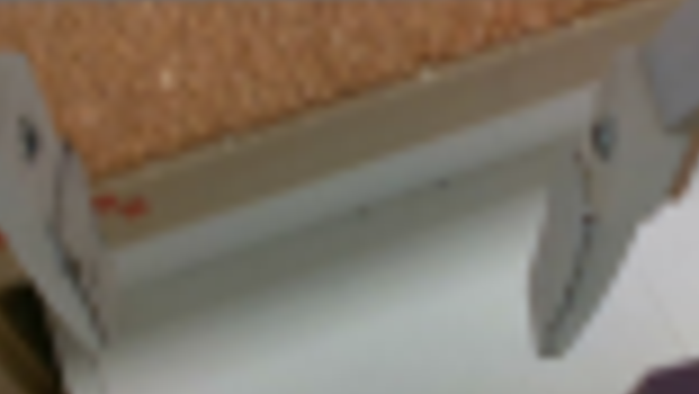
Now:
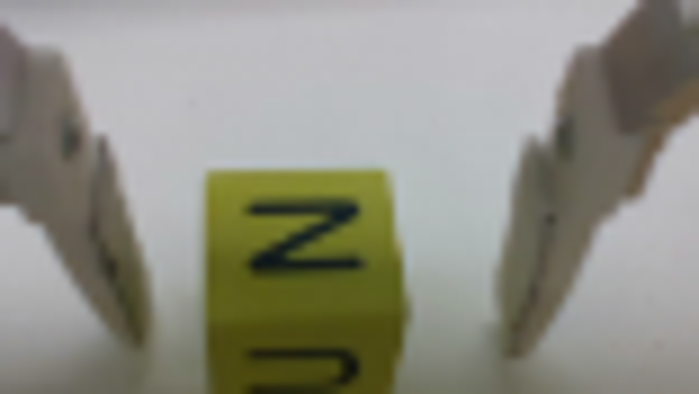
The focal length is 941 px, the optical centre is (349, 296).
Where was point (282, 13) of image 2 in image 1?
[309, 335]
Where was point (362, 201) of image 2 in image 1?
out of view
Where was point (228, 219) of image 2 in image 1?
out of view
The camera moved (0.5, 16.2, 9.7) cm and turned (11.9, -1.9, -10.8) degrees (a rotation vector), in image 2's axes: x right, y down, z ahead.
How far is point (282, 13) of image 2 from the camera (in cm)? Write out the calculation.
Same point in image 1: (309, 335)
Lens distortion: small
Corrected for the turn = (309, 335) rotated by (-11.9, 1.9, 10.8) degrees = (314, 528)
Shift in y = 528 - 13 = 515 px
Pixels from centre = 528 - 296 = 232 px
Depth = (focal length × move down - pixels from centre × move ahead) / shift = (941 × 16.2 - 232 × 9.7) / 515 = (15244.2 - 2250.4) / 515 = 12993.8 / 515 = 25.2 cm
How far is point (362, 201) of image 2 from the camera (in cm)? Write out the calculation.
Same point in image 1: out of view, so can't triangulate
Depth ≈ 17.3 cm
